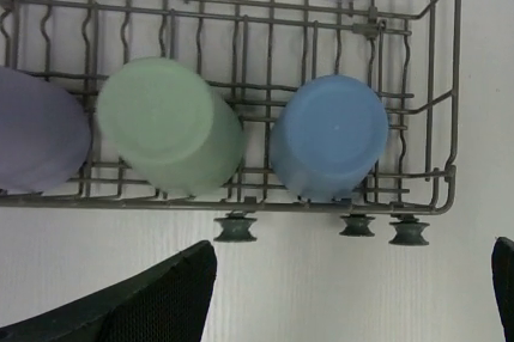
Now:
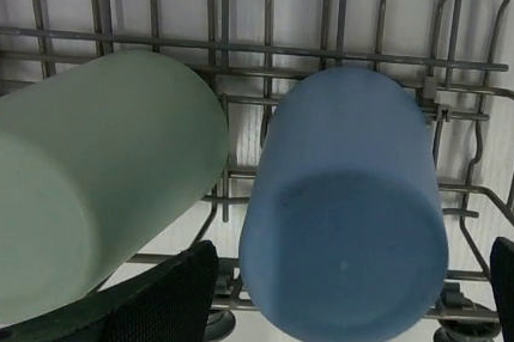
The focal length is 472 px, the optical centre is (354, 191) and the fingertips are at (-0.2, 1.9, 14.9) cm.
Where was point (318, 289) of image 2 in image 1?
[325, 140]
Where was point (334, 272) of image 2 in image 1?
[332, 130]
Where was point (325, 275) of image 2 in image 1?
[328, 132]
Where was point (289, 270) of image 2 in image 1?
[309, 129]
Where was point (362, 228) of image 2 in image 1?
[344, 107]
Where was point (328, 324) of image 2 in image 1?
[331, 160]
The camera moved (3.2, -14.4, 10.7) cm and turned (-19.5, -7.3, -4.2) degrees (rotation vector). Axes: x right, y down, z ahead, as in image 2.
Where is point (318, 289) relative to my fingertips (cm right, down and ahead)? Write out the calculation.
Same point in image 1: (325, 140)
Lens distortion: small
Without the rotation = (325, 140) rotated by (19.5, 7.3, 4.2) degrees = (396, -36)
Shift in y = -36 - 289 = -325 px
Pixels from centre = -36 - 191 = -227 px
Depth = (focal length × move down - pixels from centre × move ahead) / shift = (472 × (-14.4) - (-227) × 10.7) / (-325) = (-6796.8 - (-2428.9)) / (-325) = -4367.9 / (-325) = 13.4 cm
Right of the camera = (x - centre x) × depth / focal length = (318 - 354) × 13.4 / 472 = -1.0 cm
Down from the camera = (y - centre y) × depth / focal length = (289 - 191) × 13.4 / 472 = 2.8 cm
Offset = (right, down, depth) - fingertips = (-1.0, 2.8, 13.4) - (-0.2, 1.9, 14.9) = (-0.8, 0.9, -1.5) cm
Between the fingers? yes
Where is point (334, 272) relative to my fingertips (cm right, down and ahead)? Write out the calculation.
Same point in image 1: (332, 130)
Lens distortion: small
Without the rotation = (332, 130) rotated by (19.5, 7.3, 4.2) degrees = (405, -48)
Shift in y = -48 - 272 = -320 px
Pixels from centre = -48 - 191 = -239 px
Depth = (focal length × move down - pixels from centre × move ahead) / shift = (472 × (-14.4) - (-239) × 10.7) / (-320) = (-6796.8 - (-2557.3)) / (-320) = -4239.5 / (-320) = 13.2 cm
Right of the camera = (x - centre x) × depth / focal length = (334 - 354) × 13.2 / 472 = -0.6 cm
Down from the camera = (y - centre y) × depth / focal length = (272 - 191) × 13.2 / 472 = 2.3 cm
Offset = (right, down, depth) - fingertips = (-0.6, 2.3, 13.2) - (-0.2, 1.9, 14.9) = (-0.4, 0.4, -1.7) cm
Between the fingers? maybe
